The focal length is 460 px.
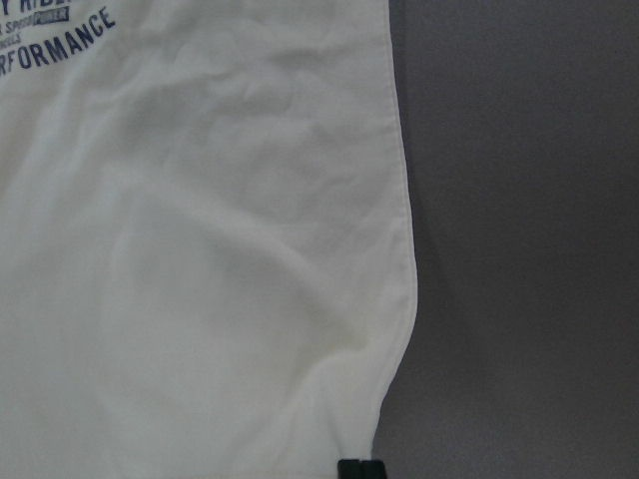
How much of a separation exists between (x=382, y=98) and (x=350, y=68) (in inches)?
0.77

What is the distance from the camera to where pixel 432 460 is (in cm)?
21.8

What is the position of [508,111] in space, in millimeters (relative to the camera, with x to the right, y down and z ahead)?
(83, -56, 204)

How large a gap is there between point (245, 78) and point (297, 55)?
26mm

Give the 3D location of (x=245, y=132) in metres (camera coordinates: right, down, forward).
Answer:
(-0.035, -0.049, 0.212)

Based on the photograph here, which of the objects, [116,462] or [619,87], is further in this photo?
[116,462]

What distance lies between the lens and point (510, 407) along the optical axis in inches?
8.38

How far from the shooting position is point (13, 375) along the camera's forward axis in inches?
8.96

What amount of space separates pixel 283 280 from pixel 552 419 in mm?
139

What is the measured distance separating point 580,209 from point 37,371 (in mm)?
267

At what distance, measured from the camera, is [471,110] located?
0.674 ft

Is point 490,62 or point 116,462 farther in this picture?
point 116,462

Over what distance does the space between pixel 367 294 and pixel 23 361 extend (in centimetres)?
17.2

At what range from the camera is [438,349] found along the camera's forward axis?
0.702ft

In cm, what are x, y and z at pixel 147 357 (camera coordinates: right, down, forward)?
(-8.4, 5.8, 22.2)

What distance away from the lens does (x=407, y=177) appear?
0.689 ft

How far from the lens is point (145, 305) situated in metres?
0.22

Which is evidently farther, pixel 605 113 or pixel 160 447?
pixel 160 447

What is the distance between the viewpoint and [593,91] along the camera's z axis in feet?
0.66

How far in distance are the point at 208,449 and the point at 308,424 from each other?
54 mm

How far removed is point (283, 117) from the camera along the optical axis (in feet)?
0.69
